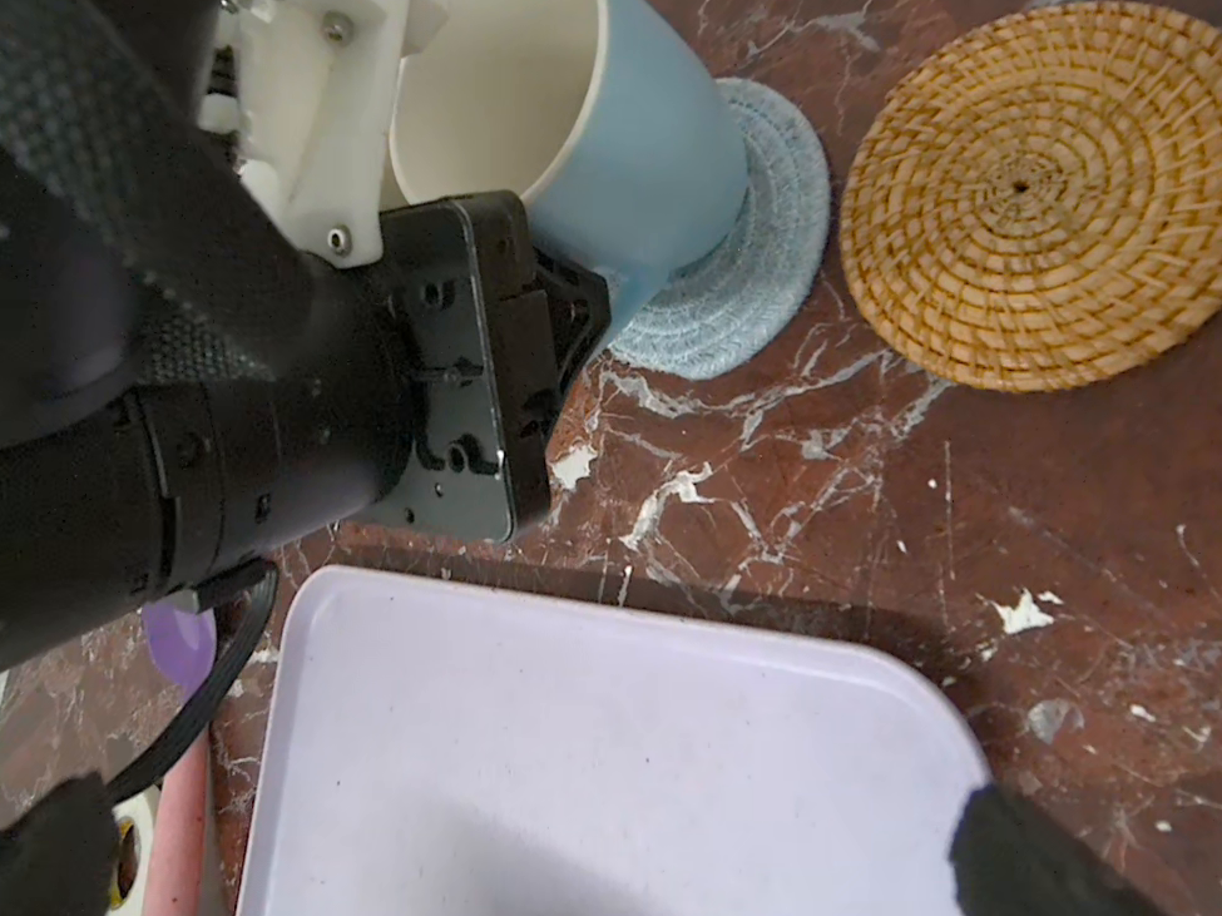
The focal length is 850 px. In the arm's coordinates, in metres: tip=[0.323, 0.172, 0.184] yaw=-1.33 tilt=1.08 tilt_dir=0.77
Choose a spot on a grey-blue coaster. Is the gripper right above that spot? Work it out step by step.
Grey-blue coaster: at (732, 301)
Spot straight below the gripper: (996, 755)
Error right in the picture: about -0.055 m
Error up in the picture: about 0.133 m
Picture right, in the arm's axes = (cos(yaw), sin(yaw)) = (cos(-1.33), sin(-1.33)) = (0.238, -0.971)
Picture up, in the arm's axes = (-sin(yaw), cos(yaw)) = (0.971, 0.238)
Move = error right * picture right + error up * picture up = -0.055 * (0.238, -0.971) + 0.133 * (0.971, 0.238) = (0.116, 0.085) m
New position = tip + move = (0.323, 0.172) + (0.116, 0.085) = (0.439, 0.257) m
Distance to move = sqrt(0.116^2 + 0.085^2) = 0.144 m
Lined up (within 0.02 m)? 0.144 >= 0.02, so no
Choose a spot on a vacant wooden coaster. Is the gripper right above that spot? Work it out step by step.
Vacant wooden coaster: at (1067, 176)
Spot straight below the gripper: (996, 755)
Error right in the picture: about 0.048 m
Error up in the picture: about 0.136 m
Picture right, in the arm's axes = (cos(yaw), sin(yaw)) = (cos(-1.33), sin(-1.33)) = (0.238, -0.971)
Picture up, in the arm's axes = (-sin(yaw), cos(yaw)) = (0.971, 0.238)
Move = error right * picture right + error up * picture up = 0.048 * (0.238, -0.971) + 0.136 * (0.971, 0.238) = (0.143, -0.014) m
New position = tip + move = (0.323, 0.172) + (0.143, -0.014) = (0.466, 0.158) m
Distance to move = sqrt(0.143^2 + (-0.014)^2) = 0.144 m
Lined up (within 0.02 m)? 0.144 >= 0.02, so no
